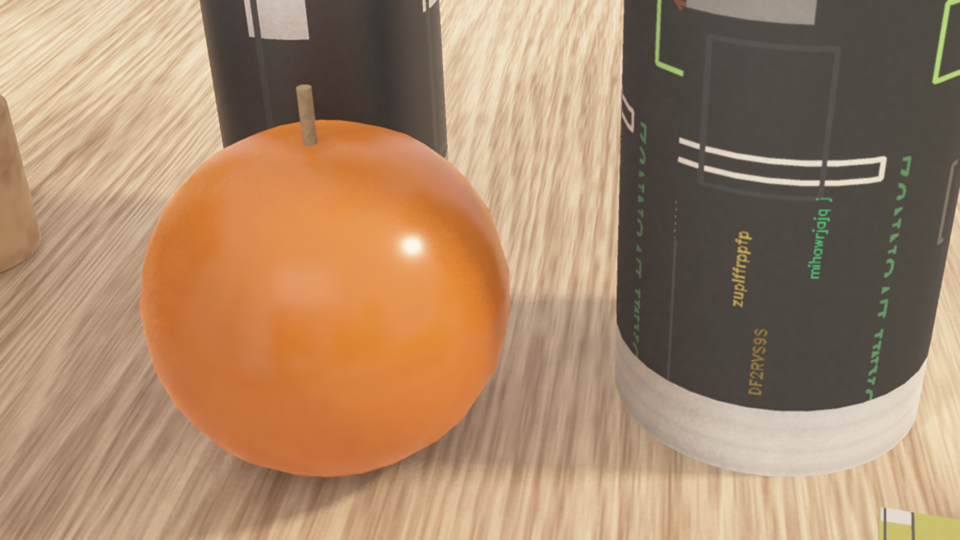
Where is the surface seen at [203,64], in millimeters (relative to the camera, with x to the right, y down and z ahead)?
(-94, -70, 410)

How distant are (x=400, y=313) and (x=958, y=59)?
0.311 feet

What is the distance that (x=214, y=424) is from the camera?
0.660 ft

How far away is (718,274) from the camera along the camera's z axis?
0.202m

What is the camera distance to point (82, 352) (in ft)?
0.860

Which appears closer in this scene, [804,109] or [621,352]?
[804,109]

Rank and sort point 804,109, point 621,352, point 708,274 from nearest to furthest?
point 804,109 → point 708,274 → point 621,352

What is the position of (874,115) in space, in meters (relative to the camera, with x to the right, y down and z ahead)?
(0.060, -0.023, 0.183)

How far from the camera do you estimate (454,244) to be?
19.9cm

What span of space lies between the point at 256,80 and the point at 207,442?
0.244 feet

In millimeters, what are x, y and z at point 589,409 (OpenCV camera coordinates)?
(22, 28, 238)

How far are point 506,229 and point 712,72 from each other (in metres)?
0.122

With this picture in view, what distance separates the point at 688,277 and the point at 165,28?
29.6 cm

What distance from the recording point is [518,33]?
1.394 feet

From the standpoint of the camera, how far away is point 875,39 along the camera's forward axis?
0.176 m

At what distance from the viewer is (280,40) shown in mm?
241

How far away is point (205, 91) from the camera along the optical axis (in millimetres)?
389

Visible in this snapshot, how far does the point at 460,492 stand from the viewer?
0.219 metres

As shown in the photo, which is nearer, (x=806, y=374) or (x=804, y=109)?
(x=804, y=109)

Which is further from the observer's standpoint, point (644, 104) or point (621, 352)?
point (621, 352)

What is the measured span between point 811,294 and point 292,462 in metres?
0.091

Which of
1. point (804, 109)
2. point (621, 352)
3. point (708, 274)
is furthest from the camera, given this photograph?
point (621, 352)

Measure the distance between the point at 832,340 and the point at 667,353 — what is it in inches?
1.16
